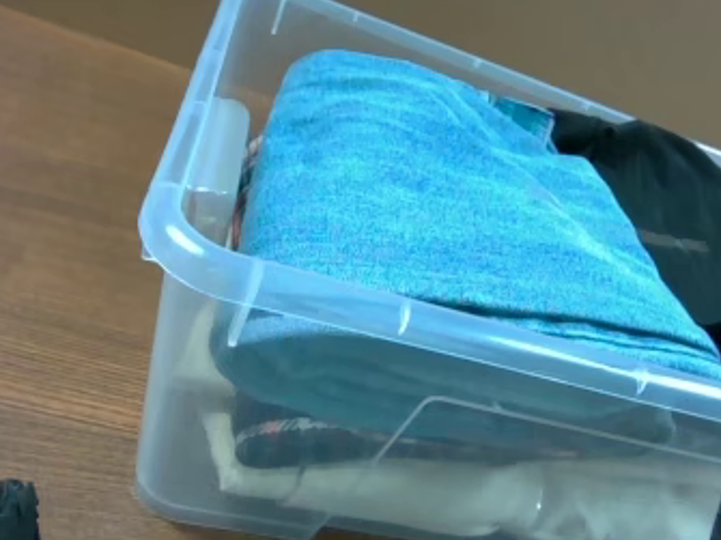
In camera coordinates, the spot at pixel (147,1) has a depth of 548 mm.
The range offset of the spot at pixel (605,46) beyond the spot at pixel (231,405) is 355 mm.
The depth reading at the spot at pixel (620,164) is 415 mm.
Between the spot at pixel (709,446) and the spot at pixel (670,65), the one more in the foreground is the spot at pixel (709,446).
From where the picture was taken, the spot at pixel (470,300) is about 224 mm away.
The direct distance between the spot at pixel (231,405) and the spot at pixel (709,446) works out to 164 mm.
